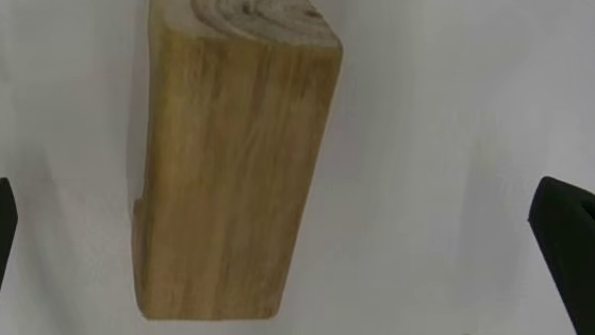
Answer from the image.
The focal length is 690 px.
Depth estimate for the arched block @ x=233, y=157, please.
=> 11.9 cm
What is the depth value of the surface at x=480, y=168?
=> 17.6 cm
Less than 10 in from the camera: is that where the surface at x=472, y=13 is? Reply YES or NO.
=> YES
